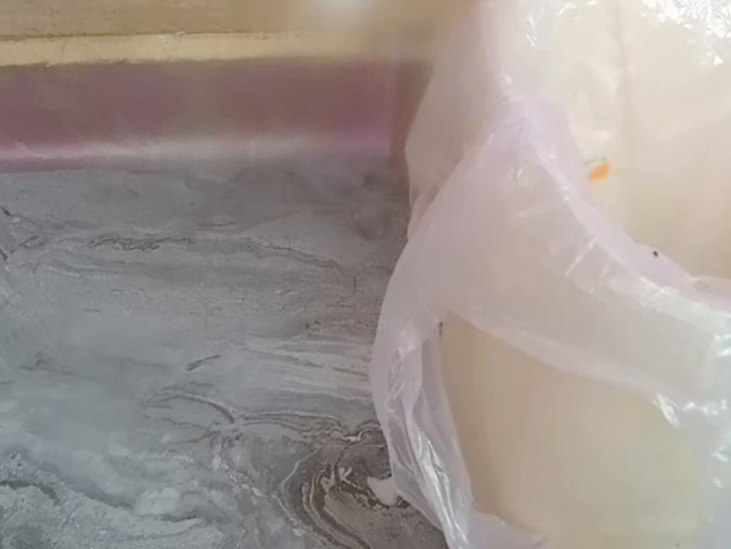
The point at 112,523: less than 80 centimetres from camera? Yes.
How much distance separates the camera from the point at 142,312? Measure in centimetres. Approx. 51.4 centimetres.
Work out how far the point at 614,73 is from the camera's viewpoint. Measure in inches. Approx. 13.4 inches.
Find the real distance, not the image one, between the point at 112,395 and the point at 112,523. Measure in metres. Approx. 0.081 metres.
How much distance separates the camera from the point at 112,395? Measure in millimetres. Approx. 465 millimetres.
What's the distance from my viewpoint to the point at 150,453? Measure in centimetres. Approx. 43.9 centimetres.
